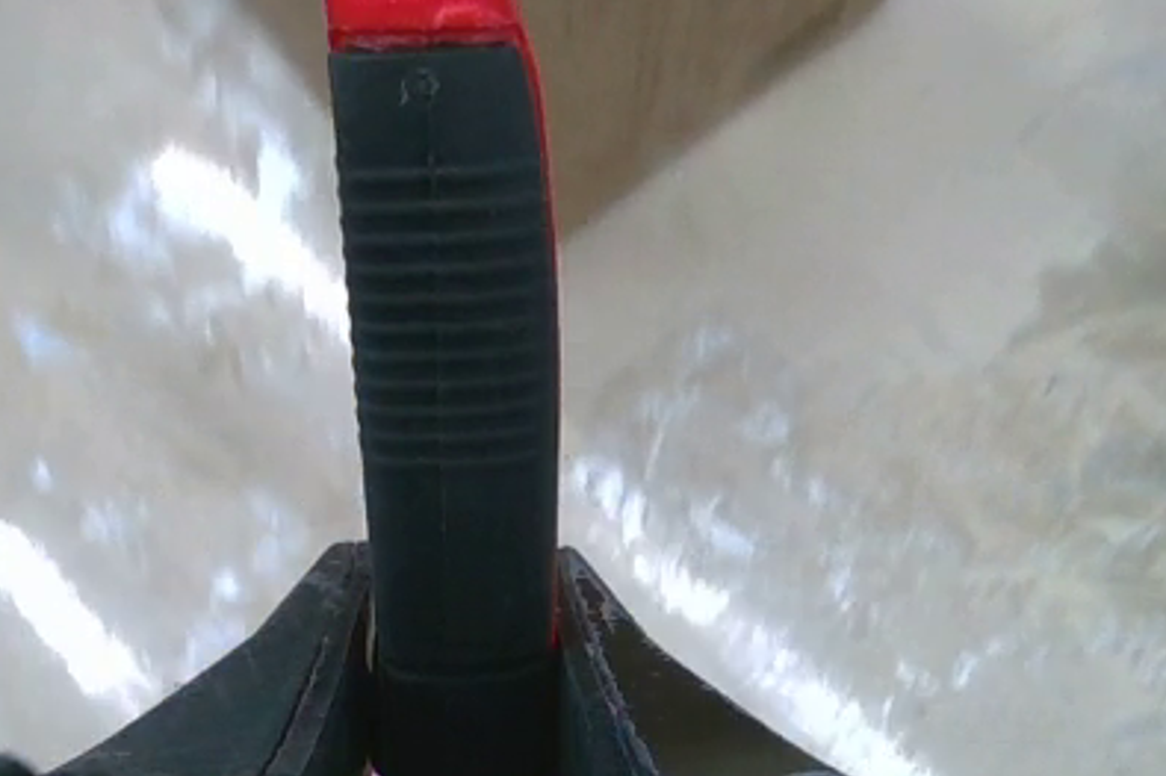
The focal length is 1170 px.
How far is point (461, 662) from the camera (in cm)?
11.6
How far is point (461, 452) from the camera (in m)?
0.109
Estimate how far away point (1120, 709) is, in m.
0.340
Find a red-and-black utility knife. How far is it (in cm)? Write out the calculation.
Location: (450, 237)
Endpoints: (356, 379), (557, 366)
Span in pixels = sqrt((557 - 356)^2 + (379 - 366)^2) = 201 px
Physical span: about 1.9 cm
Distance from the camera = focal length * physical span / span in pixels = 1170 * 1.9 / 201 = 11.1 cm
